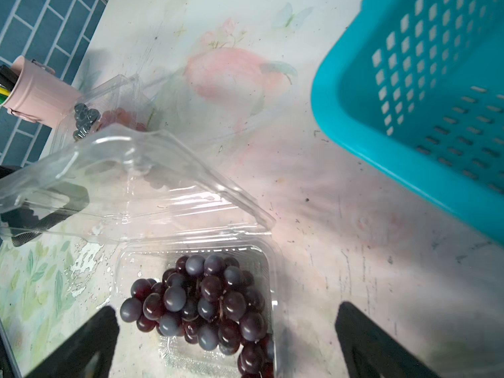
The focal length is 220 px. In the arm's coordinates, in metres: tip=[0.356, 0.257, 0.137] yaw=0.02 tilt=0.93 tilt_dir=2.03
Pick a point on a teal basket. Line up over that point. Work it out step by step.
Teal basket: pixel (425, 93)
Where the gripper would land: (290, 292)
Offset right in the image ≈ 0.121 m
Offset up in the image ≈ 0.138 m
Image right, in the arm's axes = (cos(yaw), sin(yaw)) = (cos(0.02), sin(0.02)) = (1.000, 0.020)
Image up, in the arm's axes = (-sin(yaw), cos(yaw)) = (-0.020, 1.000)
Move = offset right * image right + offset up * image up = 0.121 * (1.000, 0.020) + 0.138 * (-0.020, 1.000) = (0.118, 0.140) m
Target = tip + move = (0.356, 0.257) + (0.118, 0.140) = (0.474, 0.397) m
Length of the move = sqrt(0.118^2 + 0.140^2) = 0.183 m
Lined up already (within 0.02 m)? 0.183 >= 0.02, so no
